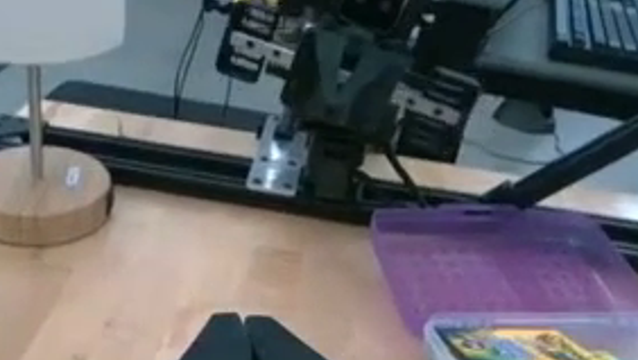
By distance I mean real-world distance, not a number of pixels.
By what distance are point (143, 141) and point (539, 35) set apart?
0.718 m

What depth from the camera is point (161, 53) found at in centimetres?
359.2

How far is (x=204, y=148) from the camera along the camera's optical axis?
0.850 m

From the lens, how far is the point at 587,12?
4.401 ft

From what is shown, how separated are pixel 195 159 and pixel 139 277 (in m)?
0.214

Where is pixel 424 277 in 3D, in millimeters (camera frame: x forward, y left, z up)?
(649, -86, -84)

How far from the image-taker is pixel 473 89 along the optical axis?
1.792 feet

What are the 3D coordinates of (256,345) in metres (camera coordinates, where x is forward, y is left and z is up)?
(0.094, 0.008, -0.021)

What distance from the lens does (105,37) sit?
0.582 metres

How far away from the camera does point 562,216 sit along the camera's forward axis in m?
0.738

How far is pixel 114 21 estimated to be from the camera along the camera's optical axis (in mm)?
586

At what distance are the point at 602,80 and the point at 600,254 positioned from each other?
464 mm

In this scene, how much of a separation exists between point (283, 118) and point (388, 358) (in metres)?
0.378

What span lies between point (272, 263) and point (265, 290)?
4.2cm

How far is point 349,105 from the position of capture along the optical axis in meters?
0.498

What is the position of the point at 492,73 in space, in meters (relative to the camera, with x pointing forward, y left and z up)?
(1.124, -0.239, 0.150)

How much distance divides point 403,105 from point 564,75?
62.4cm

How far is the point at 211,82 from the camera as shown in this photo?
3306mm
